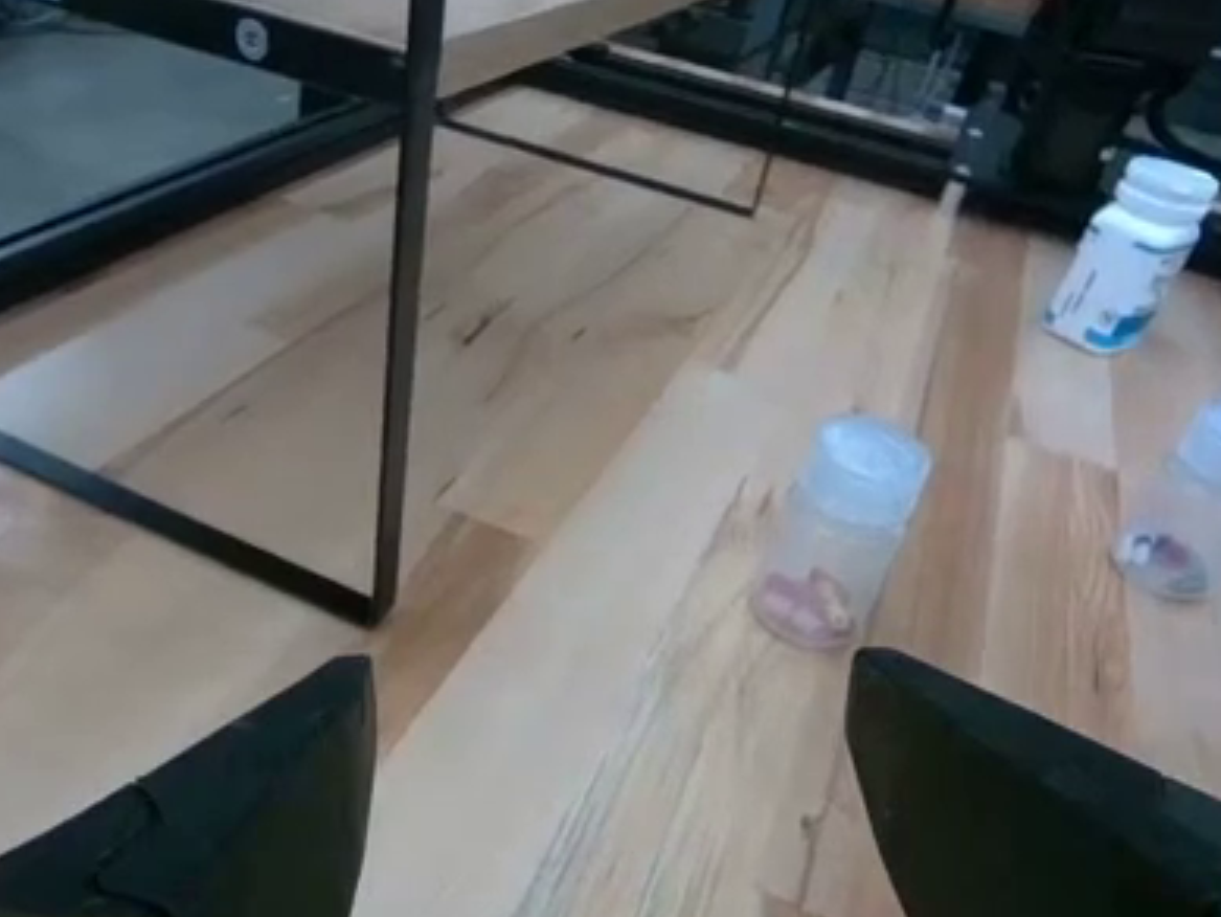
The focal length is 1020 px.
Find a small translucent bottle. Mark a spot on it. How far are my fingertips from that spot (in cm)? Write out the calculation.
Where the fingertips would meet: pixel (612, 701), depth ≈ 11.0 cm
Small translucent bottle: pixel (855, 497), depth ≈ 26.8 cm
Ahead = object depth - fingertip depth = 26.8 - 11.0 = 15.8 cm
Right of the fingertips ≈ 7.9 cm
Down from the fingertips ≈ -2.6 cm
Total distance = √(ahead² + right² + down²) = √(15.8² + 7.9² + (-2.6)²) = 17.9 cm
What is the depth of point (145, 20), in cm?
21.2
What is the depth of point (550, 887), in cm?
22.3
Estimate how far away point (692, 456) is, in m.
0.37
